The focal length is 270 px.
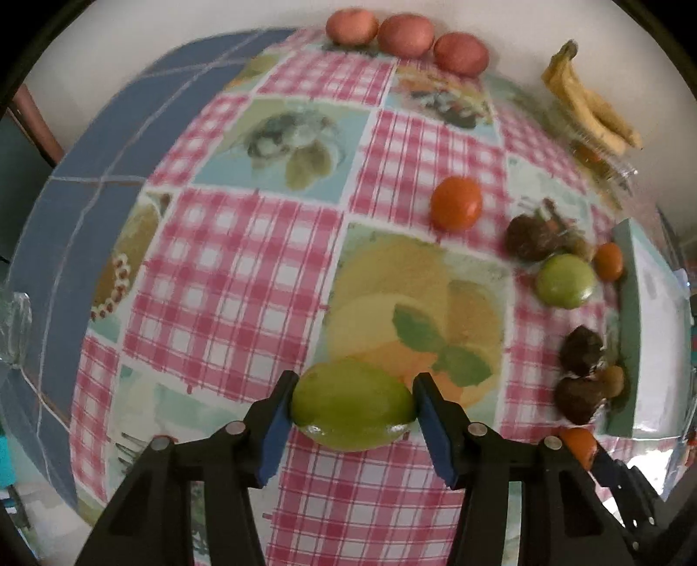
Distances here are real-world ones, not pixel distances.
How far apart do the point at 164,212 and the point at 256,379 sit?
5.35 inches

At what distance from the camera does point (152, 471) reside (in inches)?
1.80

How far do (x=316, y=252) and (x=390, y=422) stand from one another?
101 millimetres

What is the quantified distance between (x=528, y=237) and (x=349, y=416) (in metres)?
0.15

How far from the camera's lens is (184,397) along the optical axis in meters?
0.12

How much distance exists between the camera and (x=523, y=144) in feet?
0.66

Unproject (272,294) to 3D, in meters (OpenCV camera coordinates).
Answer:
(-0.045, -0.006, 0.143)

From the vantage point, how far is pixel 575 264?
0.435 feet

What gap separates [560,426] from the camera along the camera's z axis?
0.456 ft

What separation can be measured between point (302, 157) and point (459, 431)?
0.19 m

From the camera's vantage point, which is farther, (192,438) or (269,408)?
(192,438)

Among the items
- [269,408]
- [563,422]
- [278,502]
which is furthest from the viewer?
[563,422]

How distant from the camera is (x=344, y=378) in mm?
94

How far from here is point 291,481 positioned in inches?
4.67

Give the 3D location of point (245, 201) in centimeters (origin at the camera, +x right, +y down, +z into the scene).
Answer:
(-7.0, -6.8, 15.5)

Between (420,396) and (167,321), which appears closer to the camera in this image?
(420,396)

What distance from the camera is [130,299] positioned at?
132 millimetres

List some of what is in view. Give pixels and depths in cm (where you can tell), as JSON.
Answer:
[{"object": "glass", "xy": [12, 327]}, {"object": "checked tablecloth", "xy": [243, 278], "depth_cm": 14.4}, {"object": "green mango", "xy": [351, 406], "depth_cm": 8.8}]
